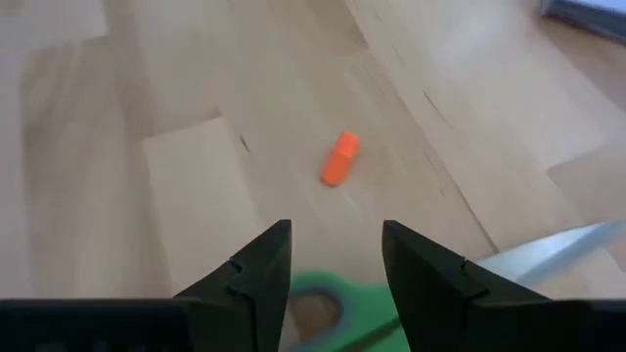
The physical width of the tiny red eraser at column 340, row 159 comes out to 1.2 centimeters.
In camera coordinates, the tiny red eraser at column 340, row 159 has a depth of 14.4 centimeters.
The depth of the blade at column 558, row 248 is 13.0 centimeters.
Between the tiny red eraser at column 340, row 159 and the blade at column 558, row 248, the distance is 9.8 centimeters.
